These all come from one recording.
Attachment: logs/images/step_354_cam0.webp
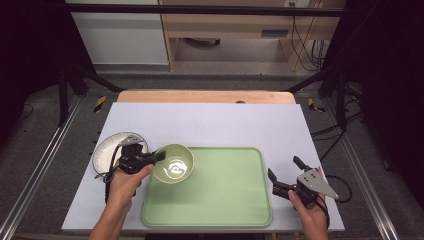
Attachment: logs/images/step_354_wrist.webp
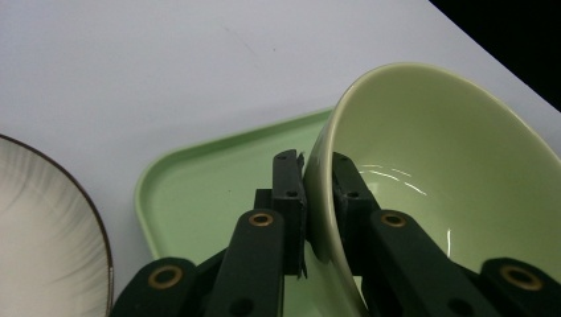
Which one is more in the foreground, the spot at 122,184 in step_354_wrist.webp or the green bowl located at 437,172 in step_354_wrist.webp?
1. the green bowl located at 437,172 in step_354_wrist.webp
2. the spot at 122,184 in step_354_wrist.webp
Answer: 1. the green bowl located at 437,172 in step_354_wrist.webp
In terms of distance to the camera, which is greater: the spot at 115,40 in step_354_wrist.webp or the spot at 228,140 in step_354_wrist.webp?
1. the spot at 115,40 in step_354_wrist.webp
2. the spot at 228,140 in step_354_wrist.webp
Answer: 1. the spot at 115,40 in step_354_wrist.webp
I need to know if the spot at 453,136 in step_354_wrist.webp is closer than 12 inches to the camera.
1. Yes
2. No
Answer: 1. Yes
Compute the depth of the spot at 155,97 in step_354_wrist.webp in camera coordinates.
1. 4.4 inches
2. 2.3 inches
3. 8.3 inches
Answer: 3. 8.3 inches
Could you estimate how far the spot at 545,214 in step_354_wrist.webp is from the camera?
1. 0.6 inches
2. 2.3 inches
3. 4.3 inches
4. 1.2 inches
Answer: 3. 4.3 inches
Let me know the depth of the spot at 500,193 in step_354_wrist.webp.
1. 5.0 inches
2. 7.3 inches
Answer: 1. 5.0 inches
